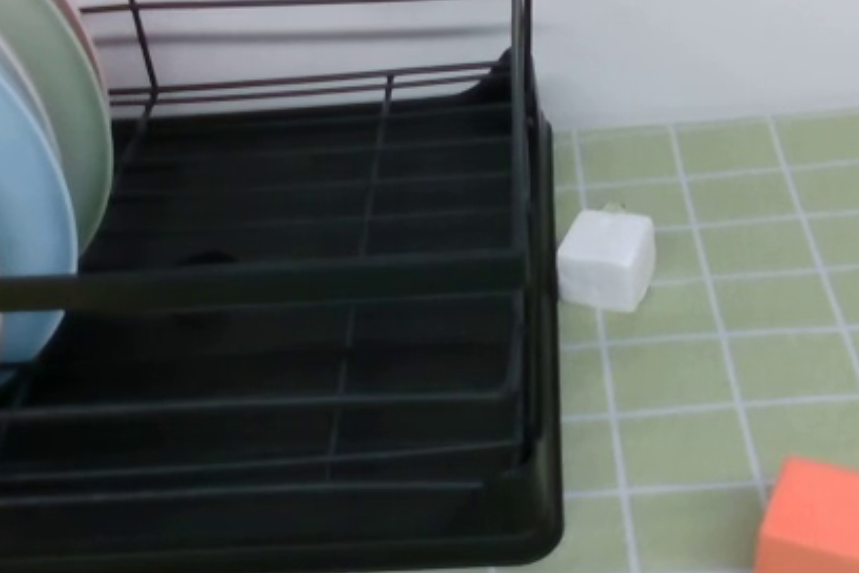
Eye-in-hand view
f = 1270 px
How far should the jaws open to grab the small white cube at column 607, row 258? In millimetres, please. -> 47mm
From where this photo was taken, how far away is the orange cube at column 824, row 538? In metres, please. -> 0.411m
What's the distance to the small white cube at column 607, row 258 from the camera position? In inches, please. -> 22.2in
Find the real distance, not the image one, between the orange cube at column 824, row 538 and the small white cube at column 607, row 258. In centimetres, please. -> 19.1cm
